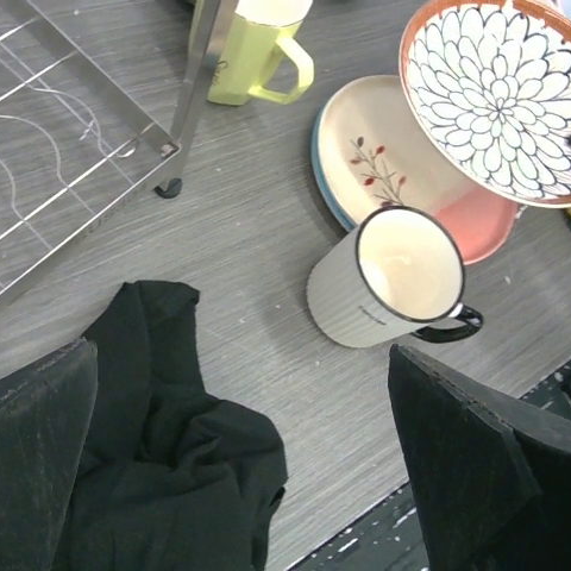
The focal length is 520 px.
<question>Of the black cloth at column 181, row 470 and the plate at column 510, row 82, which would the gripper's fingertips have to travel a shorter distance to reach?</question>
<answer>the black cloth</answer>
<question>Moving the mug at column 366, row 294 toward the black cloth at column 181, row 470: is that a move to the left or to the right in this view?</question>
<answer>left</answer>
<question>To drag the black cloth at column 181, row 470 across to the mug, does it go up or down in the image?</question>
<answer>up</answer>
